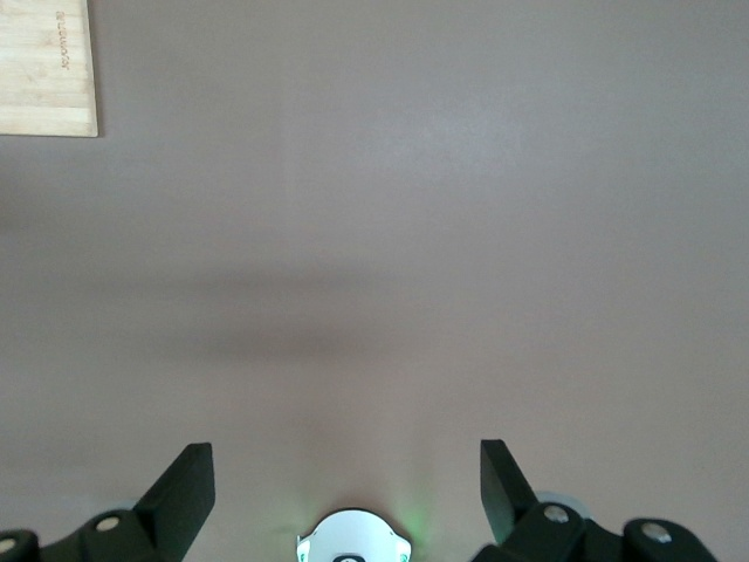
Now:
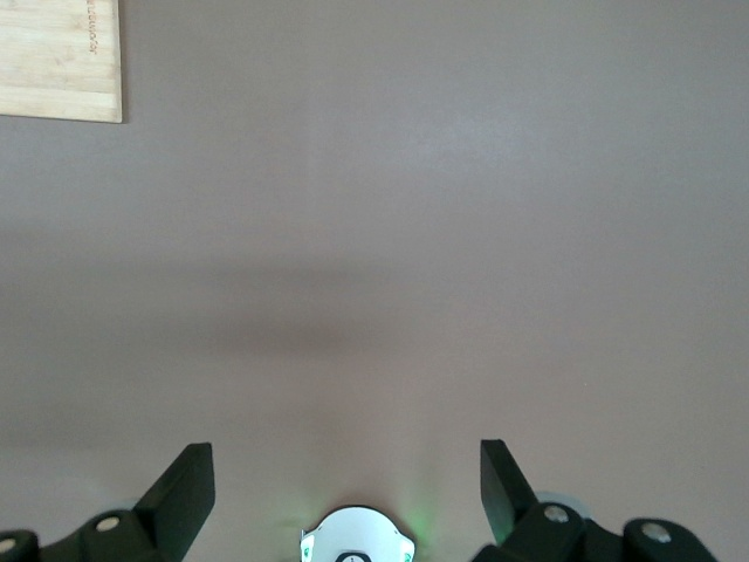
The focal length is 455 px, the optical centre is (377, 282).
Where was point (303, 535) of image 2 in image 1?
[299, 541]
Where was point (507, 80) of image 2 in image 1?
[478, 78]
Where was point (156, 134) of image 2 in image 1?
[132, 146]
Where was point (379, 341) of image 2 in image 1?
[365, 343]
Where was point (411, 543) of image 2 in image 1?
[407, 544]
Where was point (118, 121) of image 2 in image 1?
[94, 135]
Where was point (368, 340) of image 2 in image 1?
[353, 342]
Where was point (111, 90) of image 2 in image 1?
[85, 105]
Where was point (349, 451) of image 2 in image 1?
[340, 454]
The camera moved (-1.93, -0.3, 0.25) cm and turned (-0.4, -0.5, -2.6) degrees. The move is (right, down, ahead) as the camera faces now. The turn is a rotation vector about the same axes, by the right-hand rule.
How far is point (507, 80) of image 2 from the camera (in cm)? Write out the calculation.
Same point in image 1: (478, 78)
Lens distortion: small
With the camera's turn undone = (478, 78) rotated by (0.4, 0.5, 2.6) degrees = (492, 79)
Disparity in x = 492 - 507 = -15 px
Pixels from centre = 492 - 377 = 115 px
Depth = (focal length × move right - pixels from centre × move ahead) / disparity = (455 × (-1.93) - 115 × 0.25) / (-15) = (-878.15 - 28.75) / (-15) = -906.9 / (-15) = 60.5 cm
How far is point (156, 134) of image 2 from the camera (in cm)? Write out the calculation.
Same point in image 1: (132, 146)
Lens distortion: small
With the camera's turn undone = (132, 146) rotated by (0.4, 0.5, 2.6) degrees = (143, 132)
Disparity in x = 143 - 156 = -13 px
Pixels from centre = 143 - 377 = -234 px
Depth = (focal length × move right - pixels from centre × move ahead) / disparity = (455 × (-1.93) - (-234) × 0.25) / (-13) = (-878.15 - (-58.5)) / (-13) = -819.65 / (-13) = 63.0 cm
